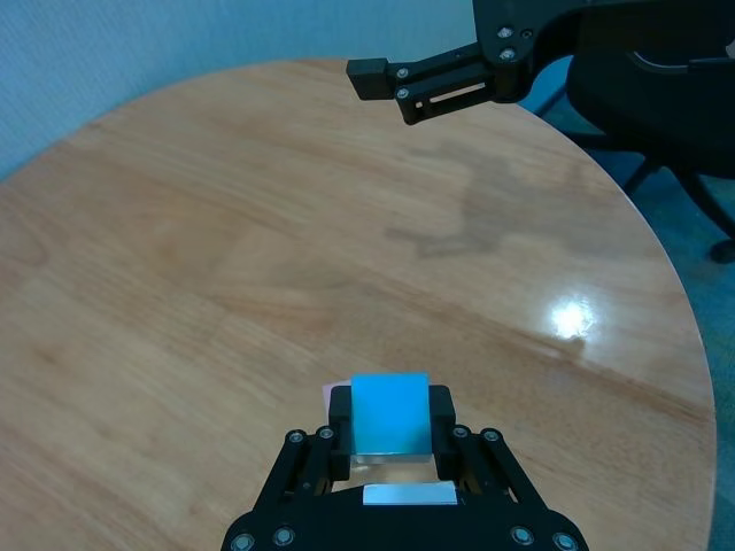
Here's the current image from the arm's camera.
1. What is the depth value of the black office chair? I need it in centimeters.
87.3 centimetres
